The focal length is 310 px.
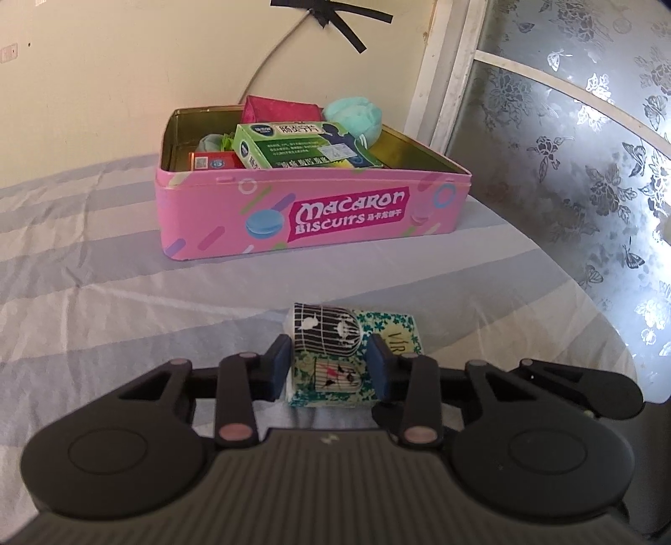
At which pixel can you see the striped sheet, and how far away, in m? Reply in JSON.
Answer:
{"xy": [105, 302], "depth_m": 0.178}

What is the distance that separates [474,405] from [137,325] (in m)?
0.189

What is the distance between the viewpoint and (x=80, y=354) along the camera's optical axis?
144 mm

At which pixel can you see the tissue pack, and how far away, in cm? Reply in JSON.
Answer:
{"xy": [331, 356], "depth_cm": 15.0}

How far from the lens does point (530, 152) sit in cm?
45.0

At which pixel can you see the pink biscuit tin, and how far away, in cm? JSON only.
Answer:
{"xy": [235, 218], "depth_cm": 22.1}

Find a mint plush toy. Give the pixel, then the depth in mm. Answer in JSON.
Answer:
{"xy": [357, 115], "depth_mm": 338}

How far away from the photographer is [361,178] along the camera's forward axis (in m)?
0.242

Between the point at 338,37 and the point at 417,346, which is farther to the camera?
the point at 338,37

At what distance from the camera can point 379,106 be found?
57.2 centimetres

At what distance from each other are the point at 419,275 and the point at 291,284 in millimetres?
112

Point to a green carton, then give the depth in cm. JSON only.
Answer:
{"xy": [302, 147], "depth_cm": 25.9}

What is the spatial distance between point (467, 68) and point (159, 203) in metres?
0.617

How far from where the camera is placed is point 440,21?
45.7 centimetres

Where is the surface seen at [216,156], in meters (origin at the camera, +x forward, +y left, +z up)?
(0.269, 0.104, 0.106)

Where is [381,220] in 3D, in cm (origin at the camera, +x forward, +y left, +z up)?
(28.0, -4.9, 4.4)

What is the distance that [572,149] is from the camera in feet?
1.234

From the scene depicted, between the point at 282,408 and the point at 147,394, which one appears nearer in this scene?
the point at 147,394

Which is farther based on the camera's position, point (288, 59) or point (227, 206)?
point (288, 59)

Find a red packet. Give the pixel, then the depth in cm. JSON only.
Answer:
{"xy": [277, 110], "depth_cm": 33.6}

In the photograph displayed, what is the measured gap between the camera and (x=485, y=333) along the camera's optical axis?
223 mm

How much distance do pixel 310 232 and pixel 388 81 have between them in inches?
18.41

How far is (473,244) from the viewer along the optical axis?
32.8 centimetres
